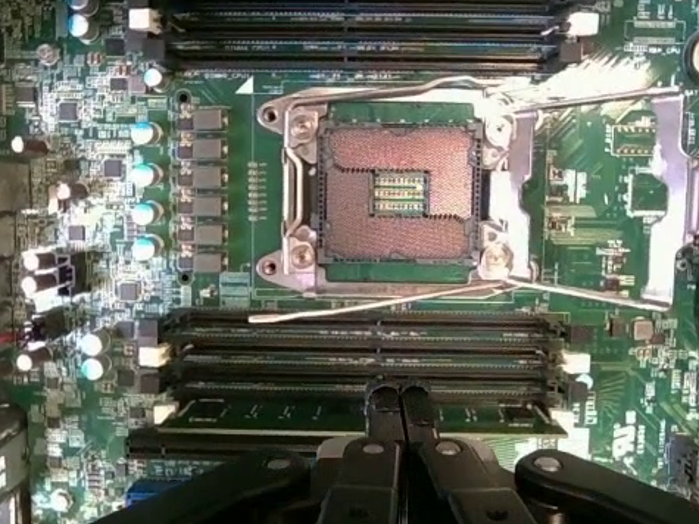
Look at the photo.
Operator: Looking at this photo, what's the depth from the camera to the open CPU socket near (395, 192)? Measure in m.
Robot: It's about 0.211 m away.
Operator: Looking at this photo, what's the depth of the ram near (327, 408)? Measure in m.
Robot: It's about 0.212 m away.
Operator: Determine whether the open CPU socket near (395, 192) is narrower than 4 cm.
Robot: No.
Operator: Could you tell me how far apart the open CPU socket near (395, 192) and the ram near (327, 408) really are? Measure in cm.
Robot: Looks like 8.3 cm.
